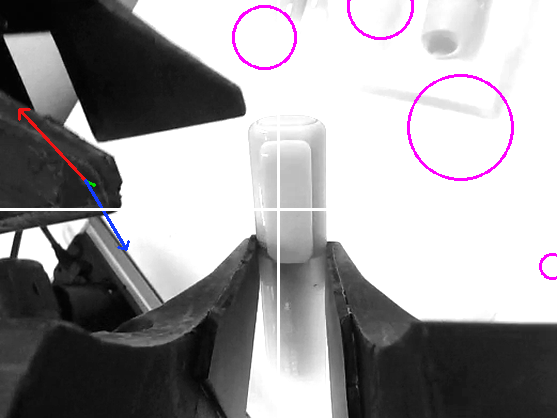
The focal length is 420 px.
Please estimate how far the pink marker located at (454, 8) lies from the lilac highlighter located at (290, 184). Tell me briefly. Best guess: 0.255 m.
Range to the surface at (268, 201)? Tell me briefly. Roughly 0.126 m from the viewpoint.
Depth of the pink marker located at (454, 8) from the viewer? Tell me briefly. 0.294 m, roughly.
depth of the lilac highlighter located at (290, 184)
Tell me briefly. Somewhere near 0.123 m.
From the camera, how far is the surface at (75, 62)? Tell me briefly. Looks like 0.183 m.
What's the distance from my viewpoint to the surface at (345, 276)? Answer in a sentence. It's 0.106 m away.
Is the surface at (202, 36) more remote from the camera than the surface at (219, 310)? yes
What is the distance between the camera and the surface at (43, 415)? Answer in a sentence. I'd estimate 0.036 m.
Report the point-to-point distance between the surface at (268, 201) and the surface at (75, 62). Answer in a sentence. My estimate is 0.118 m.
